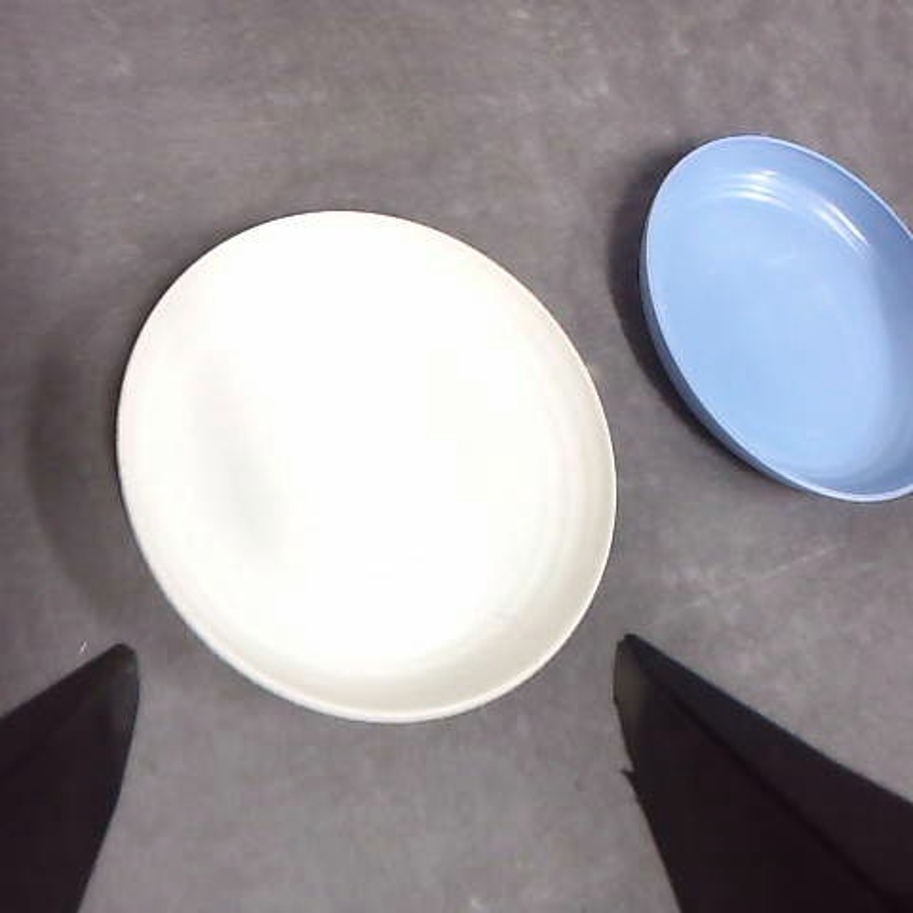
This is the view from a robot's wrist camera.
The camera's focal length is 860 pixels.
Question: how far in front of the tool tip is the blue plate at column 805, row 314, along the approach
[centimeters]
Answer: 36.0

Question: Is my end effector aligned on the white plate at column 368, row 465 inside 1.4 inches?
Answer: nope

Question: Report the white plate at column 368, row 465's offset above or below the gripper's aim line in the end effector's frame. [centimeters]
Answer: down: 5.5

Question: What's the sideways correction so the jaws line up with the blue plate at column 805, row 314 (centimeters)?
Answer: right: 22.8

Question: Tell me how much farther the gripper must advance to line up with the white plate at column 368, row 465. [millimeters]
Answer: 222

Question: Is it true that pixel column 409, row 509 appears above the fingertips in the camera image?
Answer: yep

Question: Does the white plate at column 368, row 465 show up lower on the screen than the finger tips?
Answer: nope

